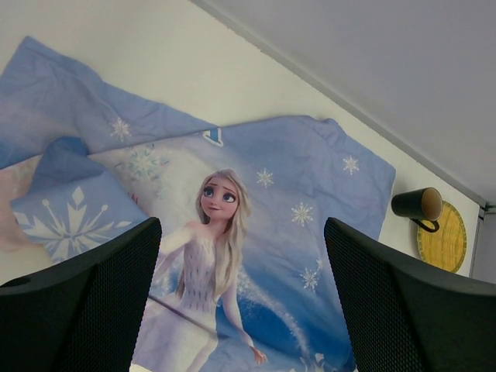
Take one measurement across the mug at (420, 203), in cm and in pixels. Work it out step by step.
Actual size ≈ 7.8 cm
Edge pixels: (412, 220), (429, 187)
Apparent size = √((429 - 412)² + (220 - 187)²) = 37 px
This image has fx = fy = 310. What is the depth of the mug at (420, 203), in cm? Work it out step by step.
Depth = focal length × actual size / apparent size = 310 × 7.8 / 37 = 65.4 cm
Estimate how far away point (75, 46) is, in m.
0.43
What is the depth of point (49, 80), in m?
0.41
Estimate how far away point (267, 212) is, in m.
0.52
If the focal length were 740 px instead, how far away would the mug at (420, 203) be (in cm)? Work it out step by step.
Depth = focal length × actual size / apparent size = 740 × 7.8 / 37 = 156.0 cm
